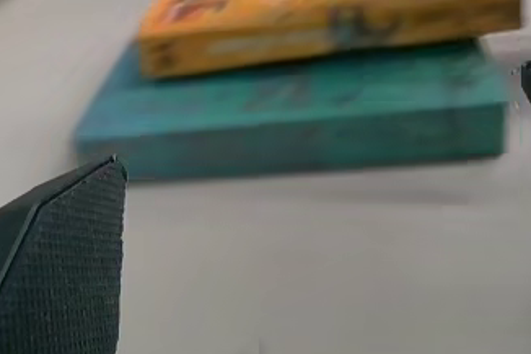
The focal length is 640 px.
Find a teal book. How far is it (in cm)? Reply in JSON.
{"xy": [419, 105], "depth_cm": 30.8}
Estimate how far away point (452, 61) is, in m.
0.339
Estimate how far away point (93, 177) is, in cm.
9.7
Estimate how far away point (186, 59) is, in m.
0.353
